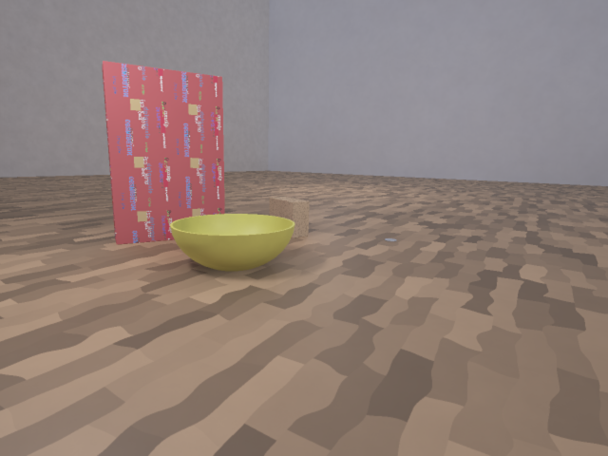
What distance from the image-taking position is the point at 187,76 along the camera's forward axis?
2.187ft

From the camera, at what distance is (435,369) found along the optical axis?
0.942ft

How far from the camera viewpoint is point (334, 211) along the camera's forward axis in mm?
1147

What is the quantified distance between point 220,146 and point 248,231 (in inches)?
7.88

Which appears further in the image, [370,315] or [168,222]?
[168,222]

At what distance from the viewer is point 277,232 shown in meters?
0.491

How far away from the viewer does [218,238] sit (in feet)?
1.511

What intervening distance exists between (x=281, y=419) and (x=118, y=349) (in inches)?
6.42

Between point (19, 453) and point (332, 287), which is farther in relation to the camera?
point (332, 287)

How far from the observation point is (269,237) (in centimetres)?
48.3

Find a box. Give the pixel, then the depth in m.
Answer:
(293,213), 0.735 m

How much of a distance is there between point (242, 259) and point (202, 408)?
0.259 meters

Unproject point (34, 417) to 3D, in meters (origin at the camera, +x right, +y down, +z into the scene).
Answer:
(-0.166, 0.117, 0.225)

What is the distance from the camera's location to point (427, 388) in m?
0.263

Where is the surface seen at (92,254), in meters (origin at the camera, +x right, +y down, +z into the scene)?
(-0.345, 0.043, 0.593)

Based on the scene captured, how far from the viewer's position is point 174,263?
1.810ft

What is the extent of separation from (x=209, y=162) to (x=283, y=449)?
594 mm

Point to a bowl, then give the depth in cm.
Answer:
(232,246), 46.6 cm

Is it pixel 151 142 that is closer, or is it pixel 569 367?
pixel 569 367
